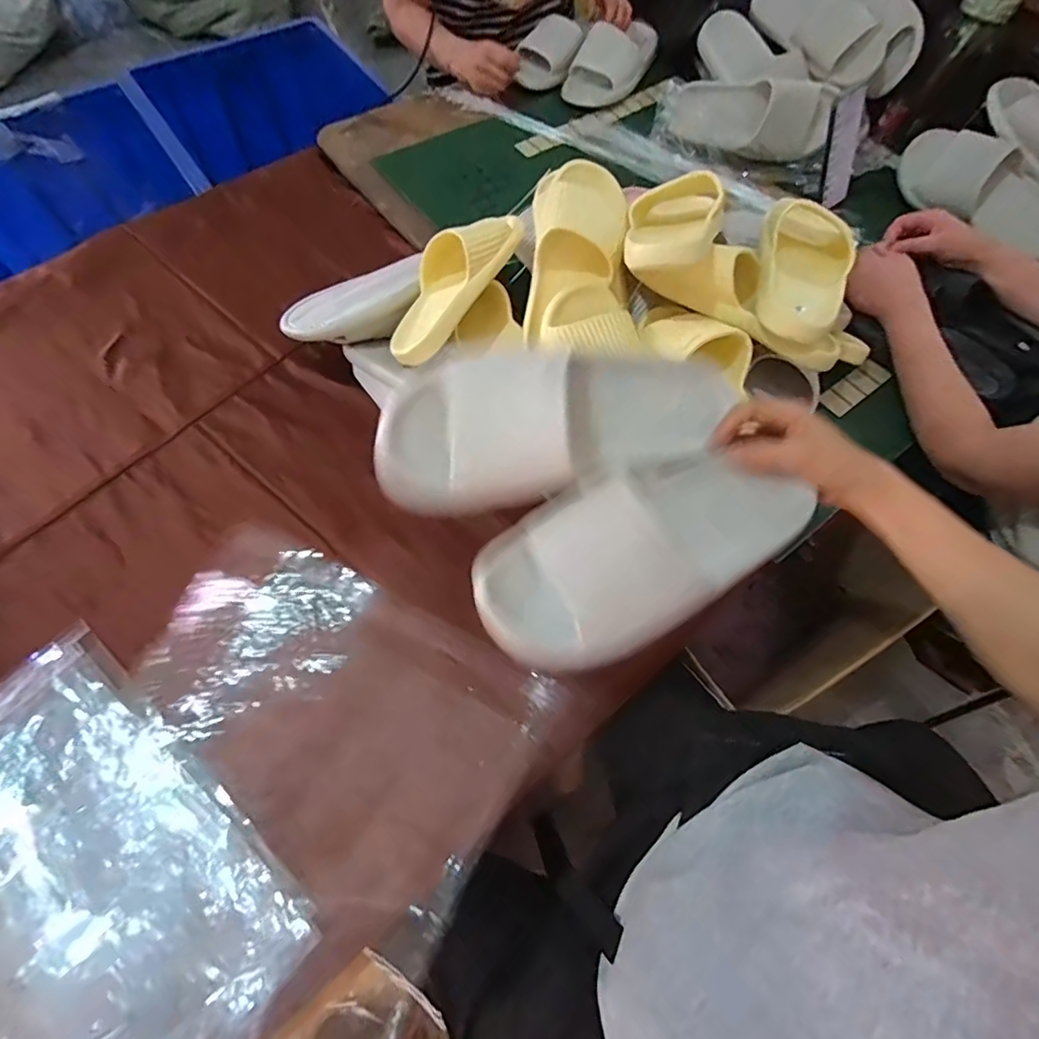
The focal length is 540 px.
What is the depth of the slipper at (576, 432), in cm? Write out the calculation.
Edge pixels: (374, 455), (734, 387)
Real size across the line of sight: about 27.8 cm
Size in the image = sqrt((734 - 374)^2 + (455 - 387)^2) = 366 px
Distance = focal length * real size / size in the image = 540 * 27.8 / 366 = 41.0 cm
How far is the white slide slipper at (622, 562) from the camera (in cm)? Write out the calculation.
Edge pixels: (502, 651), (791, 479)
Real size across the line of sight: about 25.3 cm
Size in the image = sqrt((791 - 502)^2 + (651 - 479)^2) = 336 px
Distance = focal length * real size / size in the image = 540 * 25.3 / 336 = 40.7 cm
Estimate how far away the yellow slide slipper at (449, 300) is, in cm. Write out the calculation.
Edge pixels: (511, 215), (399, 363)
Real size across the line of sight: about 22.4 cm
Size in the image = sqrt((511 - 399)^2 + (363 - 215)^2) = 186 px
Distance = focal length * real size / size in the image = 540 * 22.4 / 186 = 65.0 cm
